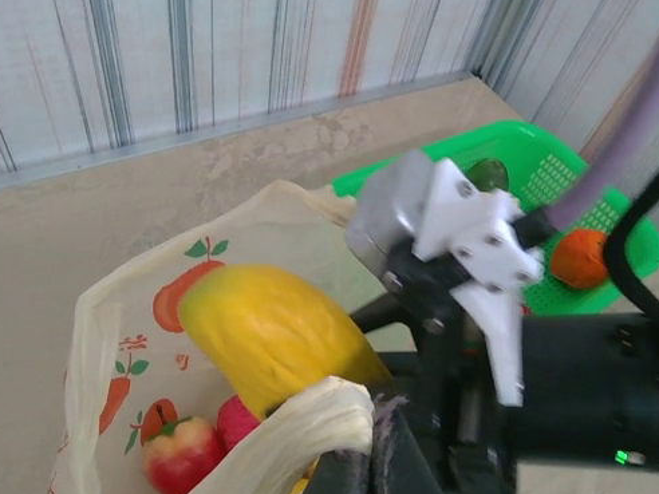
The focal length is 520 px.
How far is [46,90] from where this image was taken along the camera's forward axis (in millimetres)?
591

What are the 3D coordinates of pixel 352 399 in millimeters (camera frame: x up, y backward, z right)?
(-25, -84, 4)

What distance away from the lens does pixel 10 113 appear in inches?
23.12

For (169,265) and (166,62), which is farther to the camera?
(166,62)

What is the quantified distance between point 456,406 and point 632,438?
5.8cm

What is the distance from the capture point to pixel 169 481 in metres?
0.40

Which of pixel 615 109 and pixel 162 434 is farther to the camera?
pixel 615 109

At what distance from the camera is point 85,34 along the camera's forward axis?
0.57 metres

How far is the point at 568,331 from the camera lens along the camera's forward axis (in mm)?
181

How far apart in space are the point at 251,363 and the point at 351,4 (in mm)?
643

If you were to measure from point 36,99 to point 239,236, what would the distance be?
422 millimetres

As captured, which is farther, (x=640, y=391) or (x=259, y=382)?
(x=259, y=382)

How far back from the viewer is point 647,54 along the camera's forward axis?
718mm

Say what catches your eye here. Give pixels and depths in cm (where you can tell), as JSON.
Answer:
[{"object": "pink fruit", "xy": [240, 417]}, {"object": "red apple", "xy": [182, 457], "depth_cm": 40.3}]

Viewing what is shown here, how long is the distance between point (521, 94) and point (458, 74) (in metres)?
0.12

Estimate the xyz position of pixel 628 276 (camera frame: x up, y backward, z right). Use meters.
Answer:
(-0.010, -0.171, 0.102)

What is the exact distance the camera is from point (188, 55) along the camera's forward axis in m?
0.65

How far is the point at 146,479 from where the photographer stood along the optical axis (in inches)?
16.13
